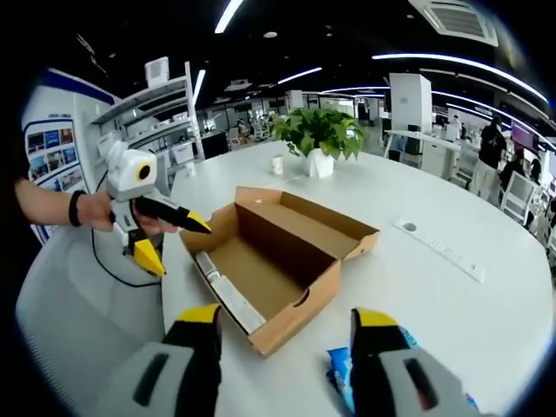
**Question:** For this image, determine the depth of the point at (x=331, y=172).
**Answer:** About 76.8 centimeters from the camera.

**Question:** What's the distance to the point at (x=199, y=97) from the camera position?
**Answer:** That's 446.6 centimeters.

**Question:** I'd like the distance from the camera to the point at (x=143, y=162).
**Answer:** 19.6 centimeters, roughly.

**Question:** Distance from the point at (x=297, y=77) to the point at (x=311, y=193)?
**Answer:** They're about 609.0 centimeters apart.

**Question:** Please tell me whether the point at (x=393, y=147) or the point at (x=281, y=230) is farther from the camera.
**Answer:** The more distant is the point at (x=393, y=147).

**Question:** If I'm looking through this camera, how far away is the point at (x=311, y=193)?
**Answer:** Estimated at 62.6 centimeters.

